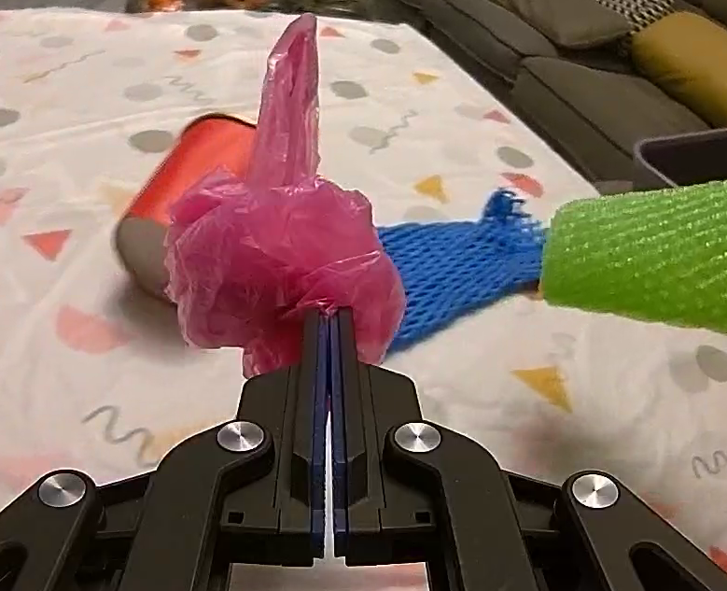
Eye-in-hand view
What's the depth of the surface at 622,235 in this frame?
7.6 in

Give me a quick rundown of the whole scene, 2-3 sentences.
A black gripper is in front of a crumpled pink plastic bag, over a white cloth printed with coloured shapes and squiggles. A red cylinder with a grey end and a blue mesh sleeve are behind the bag, and a green foam net sleeve is at the right. A grey sofa with a mustard cushion is in the background.

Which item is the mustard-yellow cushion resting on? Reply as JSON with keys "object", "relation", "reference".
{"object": "mustard-yellow cushion", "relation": "on", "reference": "grey sofa"}

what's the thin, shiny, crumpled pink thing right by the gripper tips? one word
bag

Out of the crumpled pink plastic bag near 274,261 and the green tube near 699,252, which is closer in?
the crumpled pink plastic bag

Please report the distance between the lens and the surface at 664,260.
7.1 in

